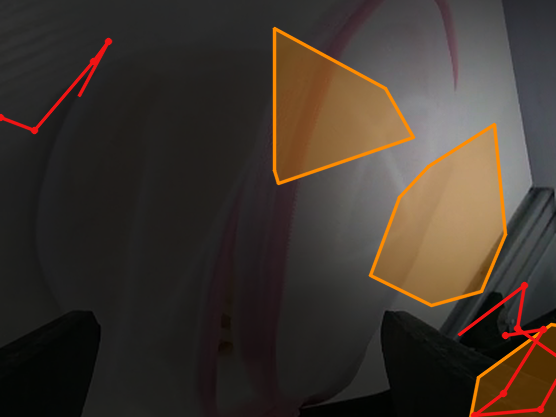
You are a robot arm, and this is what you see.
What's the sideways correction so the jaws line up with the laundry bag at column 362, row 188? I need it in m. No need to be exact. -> 0.04m to the right.
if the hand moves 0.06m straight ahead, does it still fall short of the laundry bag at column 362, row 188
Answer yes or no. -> No.
